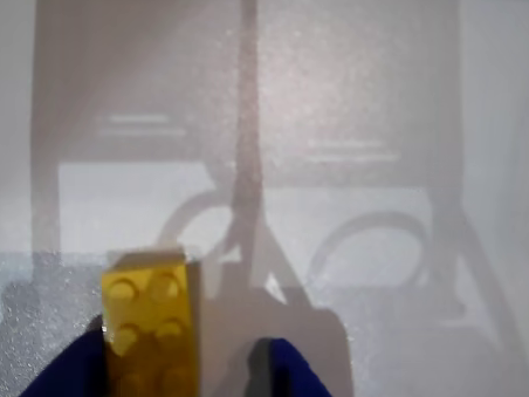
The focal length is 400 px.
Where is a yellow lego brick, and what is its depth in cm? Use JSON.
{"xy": [149, 328], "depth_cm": 10.9}
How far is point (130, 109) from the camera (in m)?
0.134
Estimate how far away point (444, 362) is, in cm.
13.2
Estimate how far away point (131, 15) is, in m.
0.136
